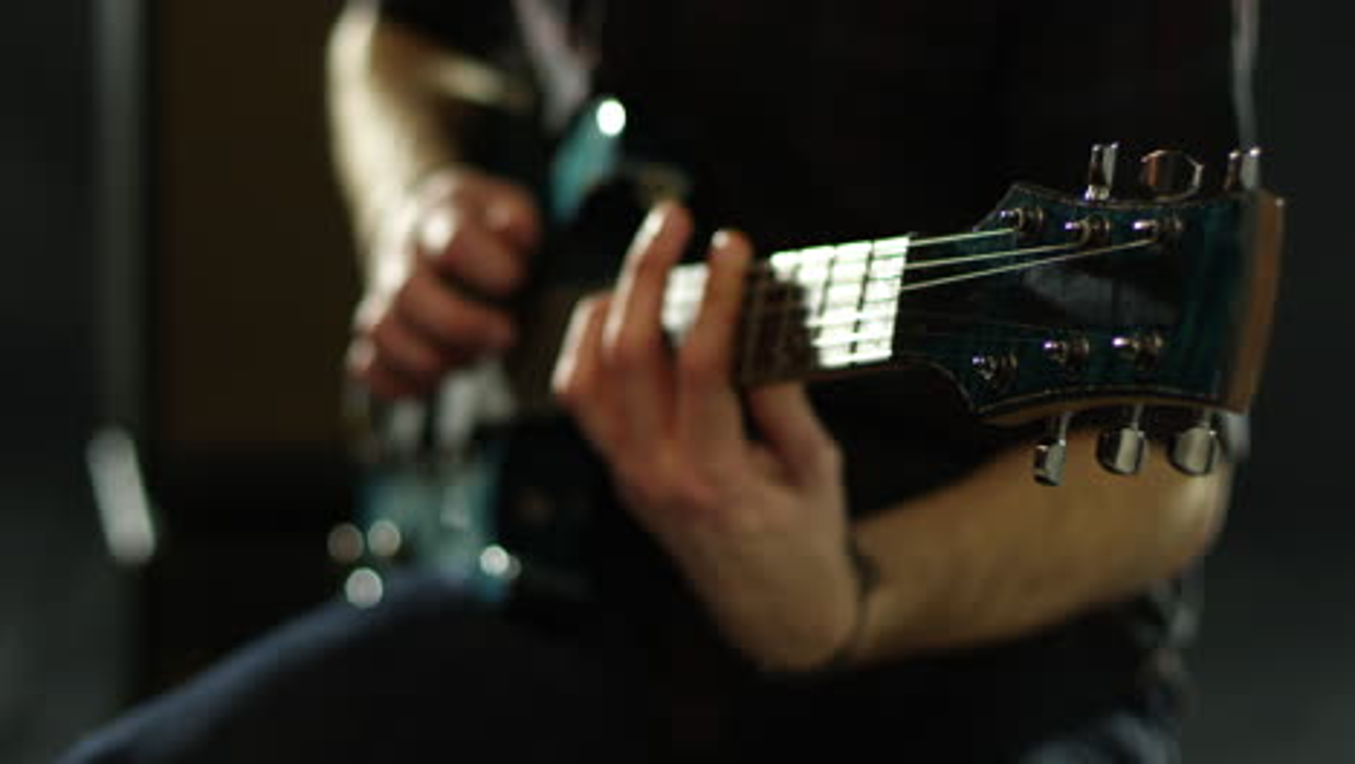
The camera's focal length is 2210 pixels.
Query: At what distance from the camera does the electric guitar at column 861, row 311 appear?
Result: 1.18 m
Query: In this picture, how far from the camera is the point at column 1142, row 643?
Result: 1.42 m
Query: The guitar headstock at column 1104, row 305 closer than the point at column 806, row 450?
Result: yes
